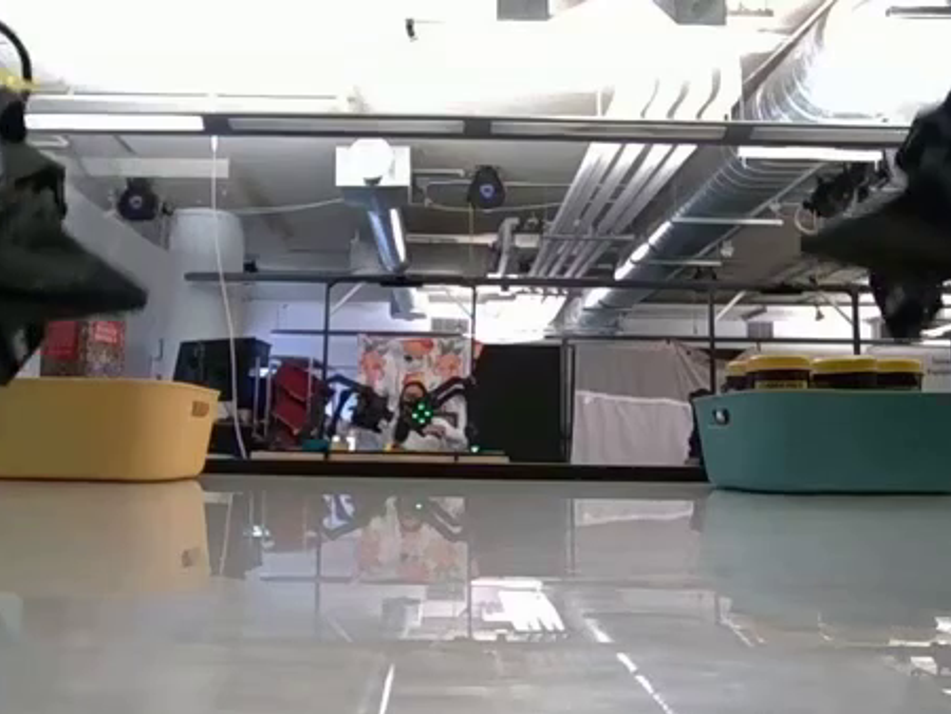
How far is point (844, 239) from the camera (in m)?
0.394
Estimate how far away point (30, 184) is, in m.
0.424
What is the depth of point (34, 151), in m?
0.425
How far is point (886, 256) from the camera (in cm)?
39.9
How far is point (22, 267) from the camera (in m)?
0.366
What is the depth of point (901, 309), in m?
0.468
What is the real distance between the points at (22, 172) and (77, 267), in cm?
8.0
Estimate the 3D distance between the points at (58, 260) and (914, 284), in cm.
49.3
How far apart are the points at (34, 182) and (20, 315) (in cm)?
9.4
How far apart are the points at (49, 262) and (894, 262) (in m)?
0.475
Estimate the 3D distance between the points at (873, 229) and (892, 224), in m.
0.009
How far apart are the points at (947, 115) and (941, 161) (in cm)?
5.4
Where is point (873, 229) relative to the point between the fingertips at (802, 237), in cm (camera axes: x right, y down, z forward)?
2.9, 0.0, -2.2
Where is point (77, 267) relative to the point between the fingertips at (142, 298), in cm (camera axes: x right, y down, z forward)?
-2.8, -1.6, -1.9
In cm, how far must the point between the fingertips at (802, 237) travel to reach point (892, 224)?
4.5
